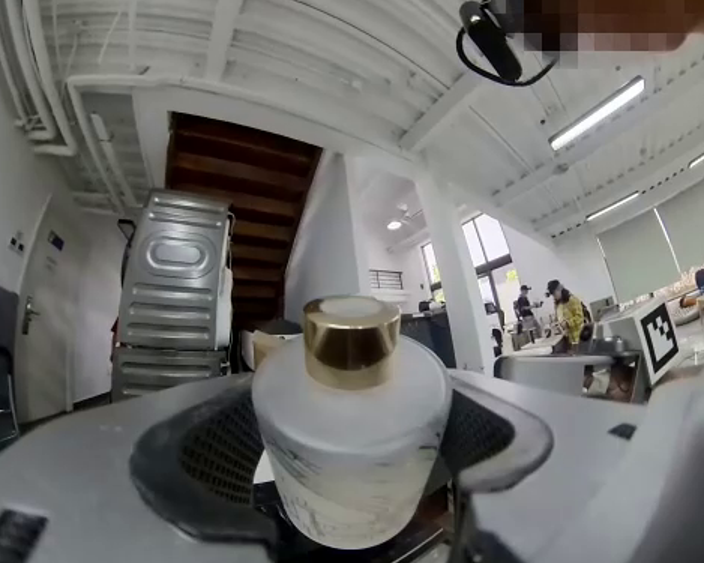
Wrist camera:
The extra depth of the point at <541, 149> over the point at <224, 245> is eighty-four centimetres.
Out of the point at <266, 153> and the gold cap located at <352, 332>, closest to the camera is the gold cap located at <352, 332>.
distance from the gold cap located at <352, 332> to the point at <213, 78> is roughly one hundred eighty centimetres
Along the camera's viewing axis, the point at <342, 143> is one hundred sixty-three centimetres out.
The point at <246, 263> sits two hundred forty-three centimetres from the camera.
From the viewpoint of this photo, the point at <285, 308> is two hundred seventy-nine centimetres away.
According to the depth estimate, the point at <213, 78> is ninety-seven centimetres from the camera.
